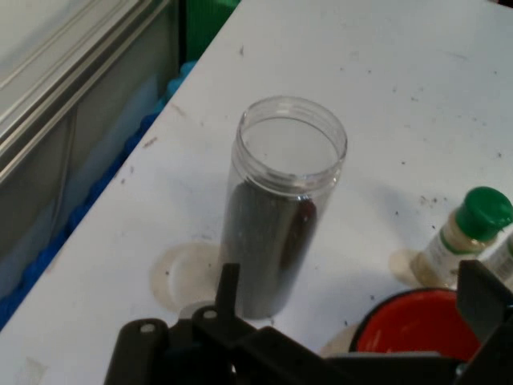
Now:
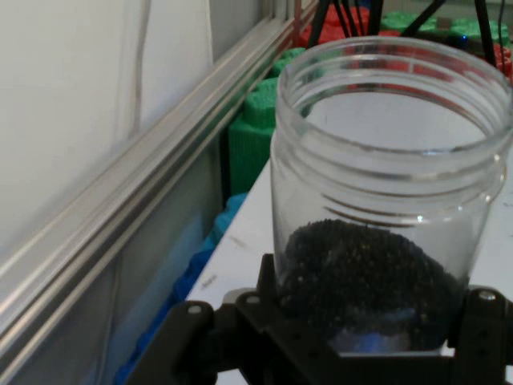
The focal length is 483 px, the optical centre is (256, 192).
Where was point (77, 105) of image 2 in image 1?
out of view
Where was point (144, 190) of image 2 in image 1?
[97, 51]
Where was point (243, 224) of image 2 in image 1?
[185, 95]
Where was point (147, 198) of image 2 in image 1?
[100, 59]
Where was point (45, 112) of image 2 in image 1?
out of view
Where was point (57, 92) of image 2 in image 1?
out of view
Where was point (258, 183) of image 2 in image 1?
[204, 57]
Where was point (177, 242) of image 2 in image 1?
[131, 101]
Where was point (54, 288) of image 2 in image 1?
[14, 134]
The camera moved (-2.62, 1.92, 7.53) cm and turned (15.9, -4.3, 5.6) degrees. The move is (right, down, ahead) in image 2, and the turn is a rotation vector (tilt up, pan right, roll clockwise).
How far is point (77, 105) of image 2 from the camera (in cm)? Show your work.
In image 1: out of view, so can't triangulate
Depth ~ 54.8 cm
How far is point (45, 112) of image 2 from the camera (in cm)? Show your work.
In image 1: out of view, so can't triangulate
Depth ~ 50.4 cm
